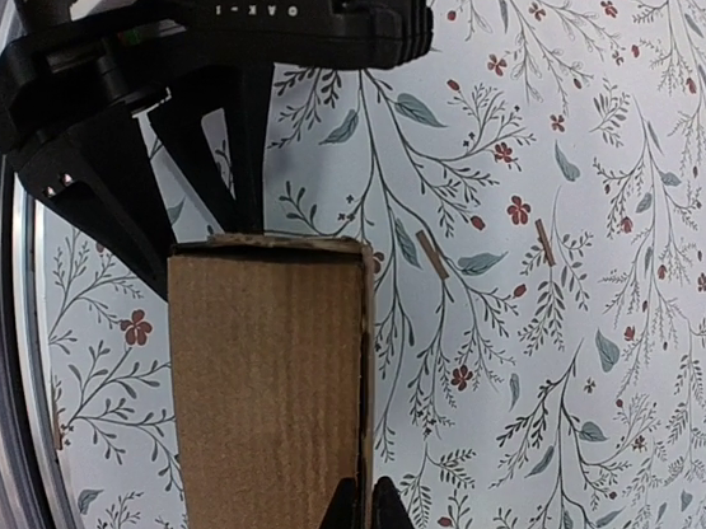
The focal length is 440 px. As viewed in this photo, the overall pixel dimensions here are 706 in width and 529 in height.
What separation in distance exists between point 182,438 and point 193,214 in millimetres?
136

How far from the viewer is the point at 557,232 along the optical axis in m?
0.25

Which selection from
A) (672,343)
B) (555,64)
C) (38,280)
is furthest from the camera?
(672,343)

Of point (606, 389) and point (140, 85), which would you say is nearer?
point (140, 85)

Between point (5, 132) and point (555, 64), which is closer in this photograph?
point (5, 132)

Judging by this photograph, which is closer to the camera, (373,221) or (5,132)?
(5,132)

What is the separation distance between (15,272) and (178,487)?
163mm

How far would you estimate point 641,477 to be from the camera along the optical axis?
276 millimetres

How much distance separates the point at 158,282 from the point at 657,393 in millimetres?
348

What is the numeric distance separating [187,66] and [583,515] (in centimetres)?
37.6

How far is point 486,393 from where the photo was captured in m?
0.25

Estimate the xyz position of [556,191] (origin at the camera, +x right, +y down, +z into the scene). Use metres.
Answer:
(0.128, -0.046, 0.251)

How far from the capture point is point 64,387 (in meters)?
0.20

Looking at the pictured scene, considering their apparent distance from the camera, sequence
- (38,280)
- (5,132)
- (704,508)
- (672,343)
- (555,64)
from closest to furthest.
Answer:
(5,132) < (38,280) < (555,64) < (672,343) < (704,508)

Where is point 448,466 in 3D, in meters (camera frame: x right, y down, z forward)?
(0.059, 0.124, 0.244)

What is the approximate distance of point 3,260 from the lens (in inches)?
8.15

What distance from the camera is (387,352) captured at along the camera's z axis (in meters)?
0.23

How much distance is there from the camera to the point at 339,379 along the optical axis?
0.11 metres

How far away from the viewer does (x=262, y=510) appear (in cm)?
11.1

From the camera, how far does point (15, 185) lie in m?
0.21

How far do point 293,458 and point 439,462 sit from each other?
0.16 metres

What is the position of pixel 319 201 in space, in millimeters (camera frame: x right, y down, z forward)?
(-17, -33, 226)

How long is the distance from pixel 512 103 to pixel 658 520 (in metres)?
0.39
